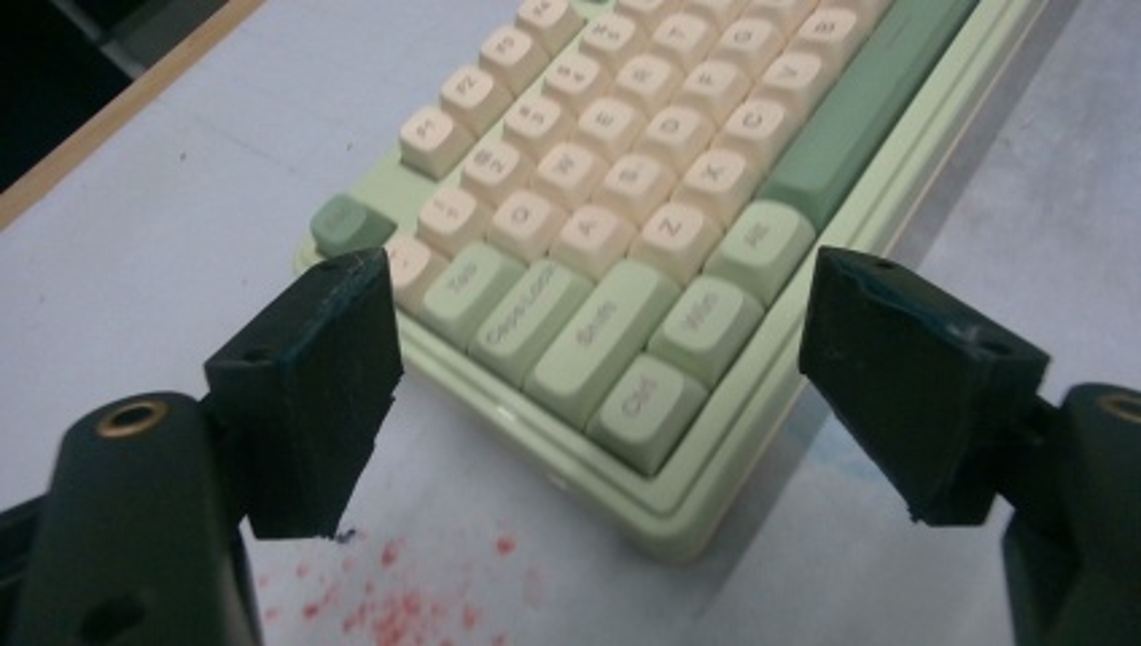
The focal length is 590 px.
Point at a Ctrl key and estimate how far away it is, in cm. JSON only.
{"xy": [655, 399], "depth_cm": 12.1}
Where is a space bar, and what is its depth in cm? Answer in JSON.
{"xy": [814, 176], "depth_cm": 13.7}
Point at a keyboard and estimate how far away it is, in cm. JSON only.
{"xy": [660, 141], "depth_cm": 15.4}
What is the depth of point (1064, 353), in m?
0.129
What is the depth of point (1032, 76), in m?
0.166
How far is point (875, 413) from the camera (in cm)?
8.8
